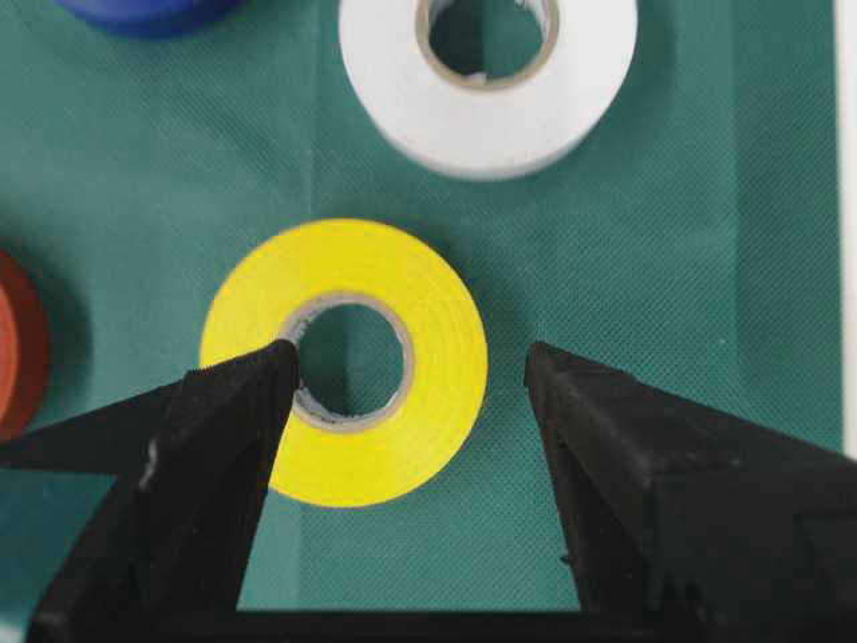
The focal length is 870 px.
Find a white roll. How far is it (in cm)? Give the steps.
Pixel: (489, 107)
Endpoints: (355, 89), (619, 89)
Span in pixels = 619 - 355 = 264 px
Real span ≈ 6.7 cm
Distance = focal length * real span / span in pixels = 870 * 6.7 / 264 = 22.1 cm
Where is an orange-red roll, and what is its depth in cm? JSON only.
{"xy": [22, 350], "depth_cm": 22.9}
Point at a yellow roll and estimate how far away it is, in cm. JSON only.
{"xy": [430, 295], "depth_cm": 22.0}
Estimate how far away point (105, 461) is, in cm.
9.2
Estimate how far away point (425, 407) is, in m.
0.22
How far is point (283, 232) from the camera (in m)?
0.24
